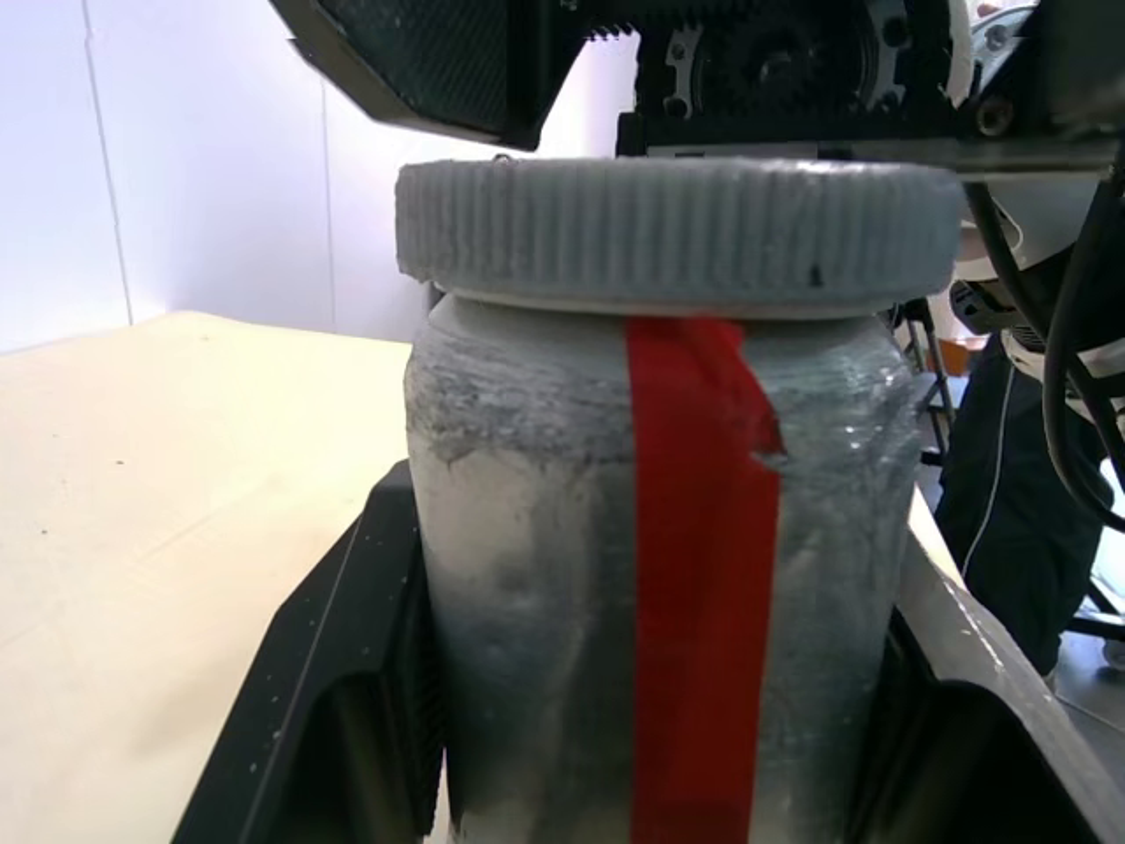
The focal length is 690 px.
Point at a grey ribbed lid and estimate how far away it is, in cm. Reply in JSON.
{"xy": [489, 227], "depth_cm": 5.7}
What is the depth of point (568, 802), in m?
0.064
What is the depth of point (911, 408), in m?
0.061
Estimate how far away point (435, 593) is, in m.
0.066
